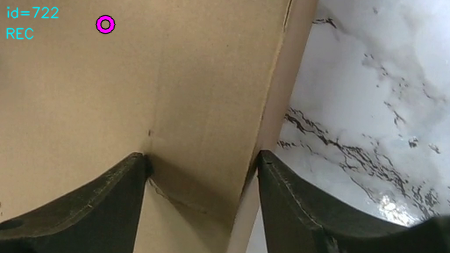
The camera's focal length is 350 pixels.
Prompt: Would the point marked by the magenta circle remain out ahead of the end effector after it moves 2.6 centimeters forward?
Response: Yes.

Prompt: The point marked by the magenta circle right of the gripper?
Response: No.

